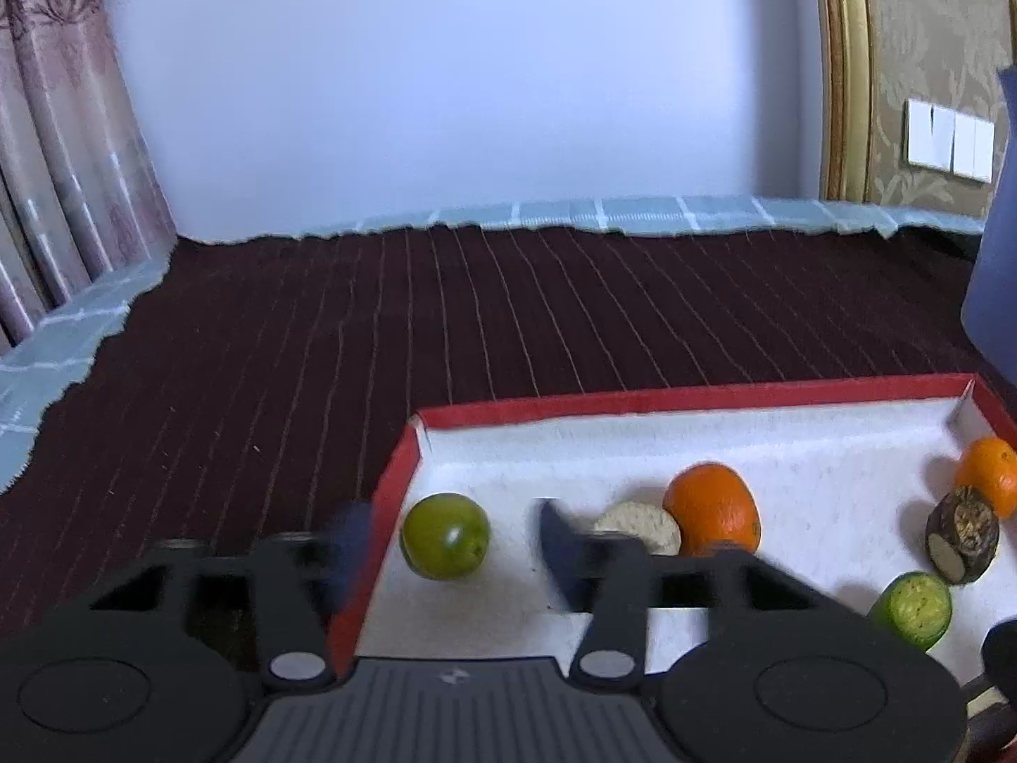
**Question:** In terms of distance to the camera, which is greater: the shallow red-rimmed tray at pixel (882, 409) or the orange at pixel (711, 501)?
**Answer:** The shallow red-rimmed tray is farther.

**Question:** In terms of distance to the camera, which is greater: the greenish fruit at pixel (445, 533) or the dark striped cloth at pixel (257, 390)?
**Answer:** The dark striped cloth is farther.

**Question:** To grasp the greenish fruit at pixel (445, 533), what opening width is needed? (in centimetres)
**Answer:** It measures about 3 centimetres.

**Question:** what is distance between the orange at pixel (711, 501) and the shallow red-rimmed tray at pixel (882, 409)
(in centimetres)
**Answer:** roughly 13 centimetres

